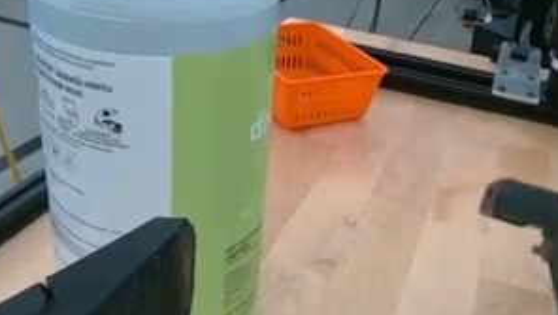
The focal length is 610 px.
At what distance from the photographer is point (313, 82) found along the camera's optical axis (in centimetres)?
55.7

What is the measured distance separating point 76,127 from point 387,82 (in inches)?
19.04

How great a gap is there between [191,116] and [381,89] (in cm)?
46.0

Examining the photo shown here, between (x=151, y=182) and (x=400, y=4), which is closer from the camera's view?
(x=151, y=182)

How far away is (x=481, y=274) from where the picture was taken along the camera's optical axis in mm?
420

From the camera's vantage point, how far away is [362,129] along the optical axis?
59.5cm

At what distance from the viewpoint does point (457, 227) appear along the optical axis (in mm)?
464

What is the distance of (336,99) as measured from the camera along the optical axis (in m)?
0.58

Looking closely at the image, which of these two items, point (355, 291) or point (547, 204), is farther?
point (355, 291)

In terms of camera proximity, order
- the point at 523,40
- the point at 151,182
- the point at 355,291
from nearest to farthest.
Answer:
the point at 151,182 < the point at 355,291 < the point at 523,40

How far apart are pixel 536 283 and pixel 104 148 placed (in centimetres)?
30.7

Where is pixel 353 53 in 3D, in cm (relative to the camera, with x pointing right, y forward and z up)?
(7.8, 62.6, 10.8)

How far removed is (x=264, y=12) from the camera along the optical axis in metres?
0.25

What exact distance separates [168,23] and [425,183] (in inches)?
13.34

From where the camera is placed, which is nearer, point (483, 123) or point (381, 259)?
point (381, 259)

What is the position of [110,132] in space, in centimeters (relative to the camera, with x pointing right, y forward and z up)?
(-6.7, 25.0, 1.0)

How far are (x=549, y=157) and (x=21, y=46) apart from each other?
2763 millimetres

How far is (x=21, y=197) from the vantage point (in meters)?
0.43

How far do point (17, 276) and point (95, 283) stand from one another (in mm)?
346

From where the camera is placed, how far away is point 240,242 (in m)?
0.31

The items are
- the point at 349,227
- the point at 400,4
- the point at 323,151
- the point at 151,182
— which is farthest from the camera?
the point at 400,4

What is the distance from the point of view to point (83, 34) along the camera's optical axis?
232mm

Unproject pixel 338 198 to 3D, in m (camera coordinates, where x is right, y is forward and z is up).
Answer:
(0.048, 0.488, -0.033)
